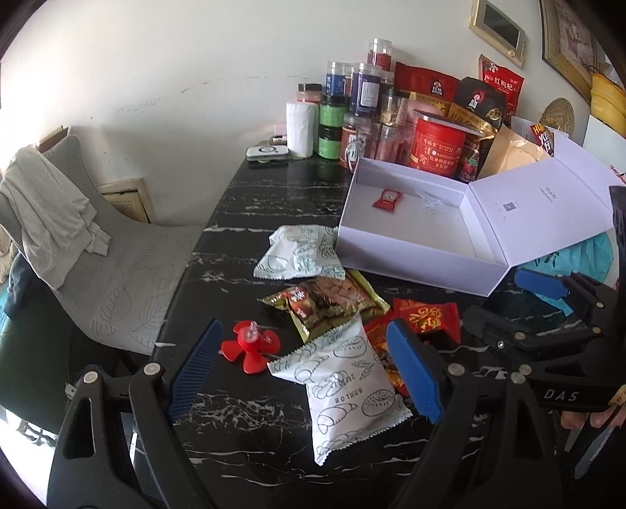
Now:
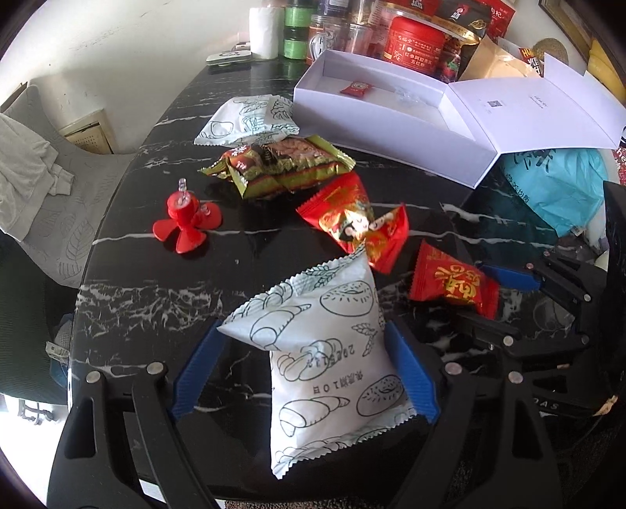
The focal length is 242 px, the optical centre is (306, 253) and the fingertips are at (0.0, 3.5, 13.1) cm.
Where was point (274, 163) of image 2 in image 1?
[325, 308]
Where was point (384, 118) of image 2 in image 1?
[412, 251]
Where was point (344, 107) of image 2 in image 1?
[380, 244]
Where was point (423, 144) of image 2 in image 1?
[445, 270]
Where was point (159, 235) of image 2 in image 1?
[227, 354]
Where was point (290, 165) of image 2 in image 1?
[339, 311]
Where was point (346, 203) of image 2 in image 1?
[382, 341]
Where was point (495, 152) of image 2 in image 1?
[507, 266]
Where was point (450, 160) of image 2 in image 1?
[468, 278]
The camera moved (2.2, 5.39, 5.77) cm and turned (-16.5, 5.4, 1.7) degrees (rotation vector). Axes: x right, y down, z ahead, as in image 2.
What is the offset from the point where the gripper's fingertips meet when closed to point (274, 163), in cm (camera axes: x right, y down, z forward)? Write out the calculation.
Same point in image 1: (325, 308)
Lens distortion: too large to triangulate
Depth by eye ~ 17.7 cm
Right of the camera ~ -2.5 cm
Down from the camera ~ -6.9 cm
From the fingertips = (right, down, depth) - fingertips = (-2.5, -6.9, 17.7) - (0.0, 3.5, 13.1) = (-2.5, -10.4, 4.6) cm
Would closing now pinch that exact spot? no
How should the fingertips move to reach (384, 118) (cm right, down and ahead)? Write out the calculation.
Same point in image 1: (412, 251)
Lens distortion: too large to triangulate
Depth by eye ~ 20.7 cm
Right of the camera ~ 7.8 cm
Down from the camera ~ -13.7 cm
From the fingertips = (right, down, depth) - fingertips = (7.8, -13.7, 20.7) - (0.0, 3.5, 13.1) = (7.8, -17.2, 7.6) cm
Would closing now pinch that exact spot? no
